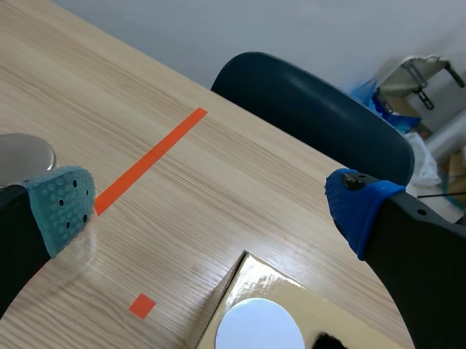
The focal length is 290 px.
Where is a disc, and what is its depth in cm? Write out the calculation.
Location: (258, 328)
Edge pixels: (220, 323), (295, 323)
Span in pixels = 295 - 220 = 75 px
Real span ~ 6.0 cm
Distance from the camera = focal length * real span / span in pixels = 290 * 6.0 / 75 = 23.2 cm
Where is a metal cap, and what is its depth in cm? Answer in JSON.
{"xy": [25, 153], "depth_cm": 19.4}
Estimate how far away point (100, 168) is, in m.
0.383
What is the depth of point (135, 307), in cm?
29.2
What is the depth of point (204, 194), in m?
0.407
